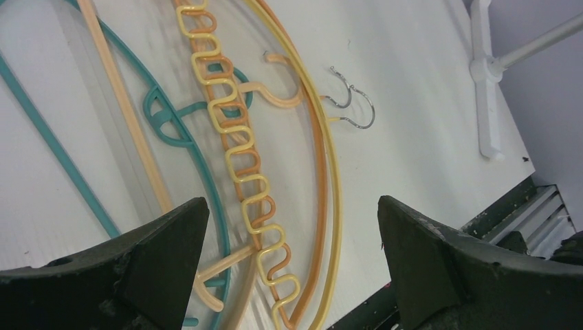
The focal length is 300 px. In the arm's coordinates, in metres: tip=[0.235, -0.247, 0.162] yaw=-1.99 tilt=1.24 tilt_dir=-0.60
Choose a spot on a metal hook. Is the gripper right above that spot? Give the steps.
Metal hook: pixel (339, 106)
Going straight down, the gripper lands at: (221, 229)
Error right in the picture ~ 0.138 m
Error up in the picture ~ 0.159 m
Picture right, in the arm's axes = (cos(yaw), sin(yaw)) = (cos(-1.99), sin(-1.99)) = (-0.407, -0.913)
Picture up, in the arm's axes = (-sin(yaw), cos(yaw)) = (0.913, -0.407)
Move = error right * picture right + error up * picture up = 0.138 * (-0.407, -0.913) + 0.159 * (0.913, -0.407) = (0.089, -0.191) m
Target = tip + move = (0.235, -0.247) + (0.089, -0.191) = (0.324, -0.438) m
Distance to move = sqrt(0.089**2 + (-0.191)**2) = 0.211 m
Lined up (within 0.02 m)? 0.211 >= 0.02, so no
